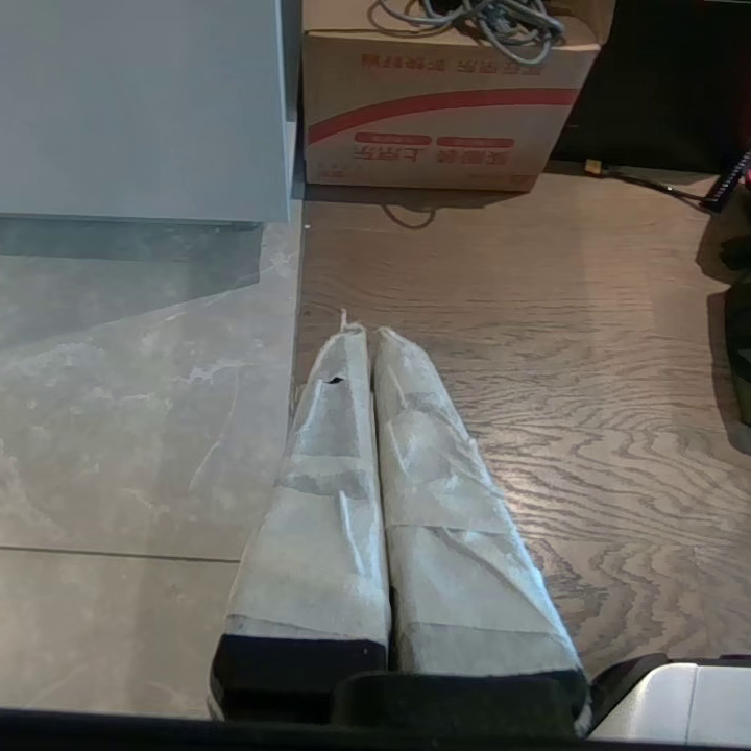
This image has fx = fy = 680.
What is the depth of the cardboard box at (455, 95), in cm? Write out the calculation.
True size ≈ 30.3 cm
Endpoints: (305, 95), (576, 95)
Size in pixels = 576 - 305 = 271 px
Depth = focal length · true size / size in pixels = 680 · 30.3 / 271 = 76.0 cm
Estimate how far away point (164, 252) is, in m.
0.874
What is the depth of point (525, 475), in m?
0.750
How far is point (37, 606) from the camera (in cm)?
69.4
